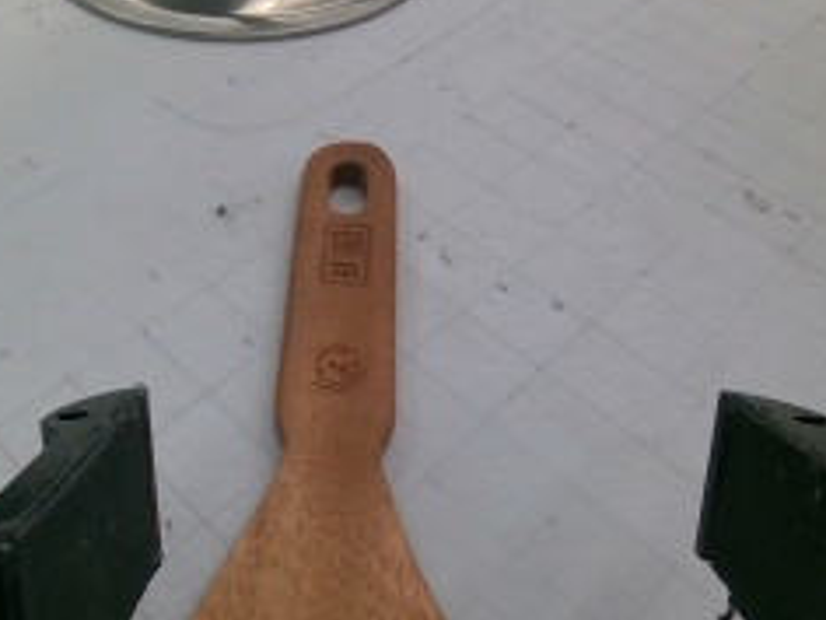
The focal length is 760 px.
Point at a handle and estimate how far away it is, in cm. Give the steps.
Location: (334, 387)
Edge pixels: (288, 302), (393, 302)
Size in pixels = 393 − 288 = 105 px
True size ≈ 2.4 cm
Distance from the camera = focal length × true size / size in pixels = 760 × 2.4 / 105 = 17.4 cm
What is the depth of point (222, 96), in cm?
22.8
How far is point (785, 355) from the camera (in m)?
0.18
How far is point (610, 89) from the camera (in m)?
0.24
